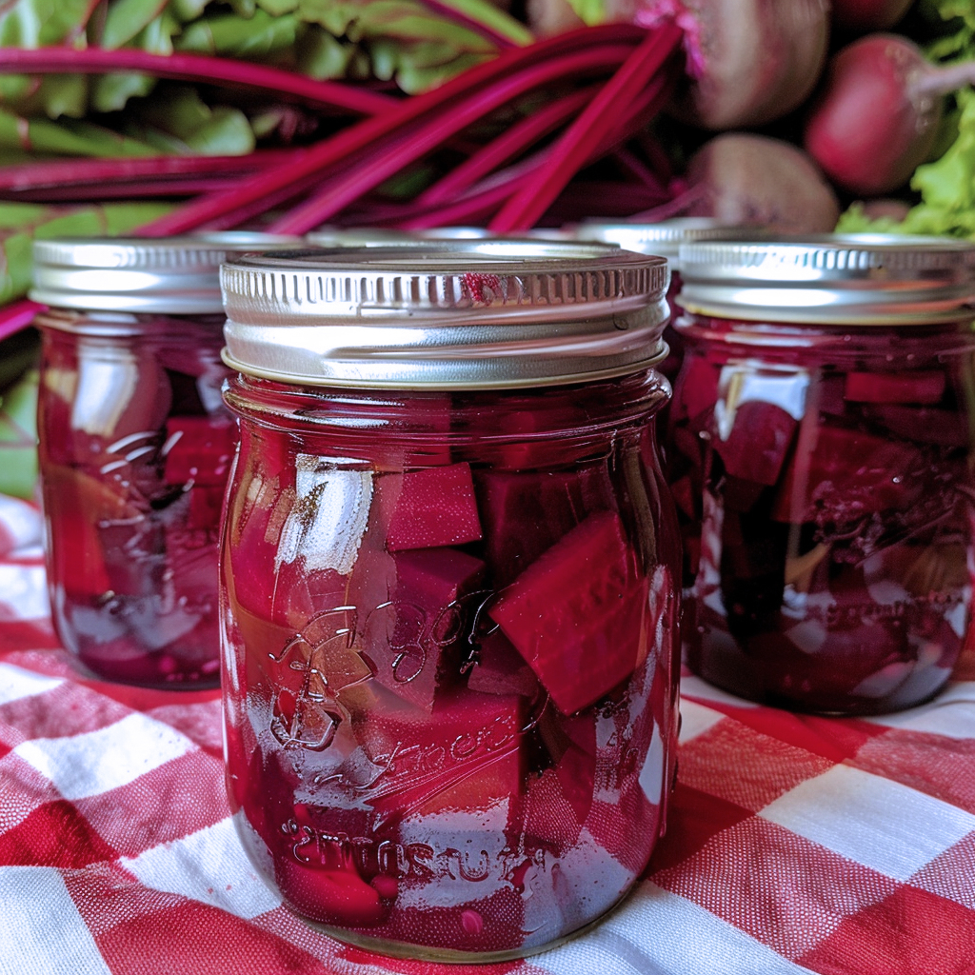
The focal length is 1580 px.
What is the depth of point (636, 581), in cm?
28.4
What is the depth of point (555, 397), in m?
0.27
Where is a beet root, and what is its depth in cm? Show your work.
Location: (872, 116)
Opposite edges: (851, 192), (894, 34)
Apparent span = sqrt((894 - 851)**2 + (192 - 34)**2) = 164 px
True span ~ 5.8 cm
Distance = focal length * true span / apparent span = 1580 * 5.8 / 164 = 55.9 cm
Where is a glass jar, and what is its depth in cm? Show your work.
Location: (449, 591)
Opposite edges: (445, 245), (454, 957)
Apparent span = sqrt((454 - 445)**2 + (957 - 245)**2) = 712 px
True span ~ 12.4 cm
Distance = focal length * true span / apparent span = 1580 * 12.4 / 712 = 27.5 cm
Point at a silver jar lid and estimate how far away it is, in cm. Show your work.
Location: (447, 313)
Opposite edges: (228, 317), (665, 309)
Apparent span = sqrt((665 - 228)**2 + (317 - 309)**2) = 437 px
True span ~ 7.3 cm
Distance = focal length * true span / apparent span = 1580 * 7.3 / 437 = 26.4 cm
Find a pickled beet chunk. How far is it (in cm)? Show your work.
Location: (580, 613)
Opposite edges: (563, 713), (600, 512)
Apparent span = sqrt((600 - 563)**2 + (713 - 512)**2) = 204 px
True span ~ 3.5 cm
Distance = focal length * true span / apparent span = 1580 * 3.5 / 204 = 27.1 cm
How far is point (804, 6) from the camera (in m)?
0.53
